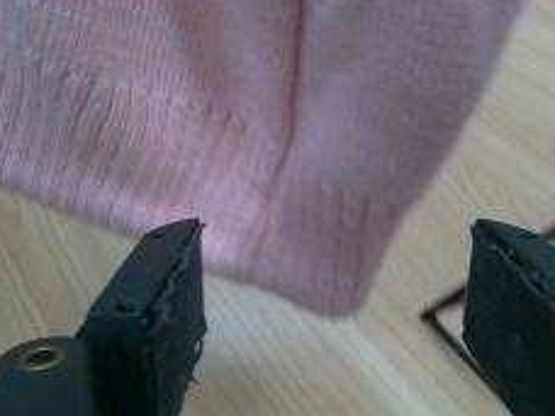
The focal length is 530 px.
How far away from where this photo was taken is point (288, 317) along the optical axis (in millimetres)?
253

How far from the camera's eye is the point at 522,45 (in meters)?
0.399

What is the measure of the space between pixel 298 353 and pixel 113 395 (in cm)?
17.6

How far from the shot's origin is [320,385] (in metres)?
0.230

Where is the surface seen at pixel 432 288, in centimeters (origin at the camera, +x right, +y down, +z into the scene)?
(7.7, 4.0, 25.9)

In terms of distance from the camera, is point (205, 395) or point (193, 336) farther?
point (205, 395)

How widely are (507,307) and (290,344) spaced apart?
0.548 ft

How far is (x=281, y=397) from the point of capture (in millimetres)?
227

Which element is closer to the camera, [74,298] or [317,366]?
[317,366]

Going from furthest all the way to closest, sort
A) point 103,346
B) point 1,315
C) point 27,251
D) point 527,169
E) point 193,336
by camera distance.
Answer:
1. point 527,169
2. point 27,251
3. point 1,315
4. point 193,336
5. point 103,346

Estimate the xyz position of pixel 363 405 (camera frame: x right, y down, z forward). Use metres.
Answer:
(0.037, 0.084, 0.222)

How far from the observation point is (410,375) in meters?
0.230

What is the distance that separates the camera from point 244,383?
0.232 metres

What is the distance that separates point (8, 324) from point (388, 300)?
18.6cm

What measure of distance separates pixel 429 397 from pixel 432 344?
2.6 centimetres

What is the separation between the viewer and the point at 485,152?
32.3cm

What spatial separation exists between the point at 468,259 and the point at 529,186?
70mm

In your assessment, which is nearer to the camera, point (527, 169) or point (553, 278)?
point (553, 278)

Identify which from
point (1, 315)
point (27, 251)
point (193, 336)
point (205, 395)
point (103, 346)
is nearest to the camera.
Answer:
point (103, 346)

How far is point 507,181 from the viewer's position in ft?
1.002

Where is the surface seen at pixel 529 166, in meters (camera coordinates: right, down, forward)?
(0.151, -0.025, 0.313)

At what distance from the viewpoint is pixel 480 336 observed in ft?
0.317
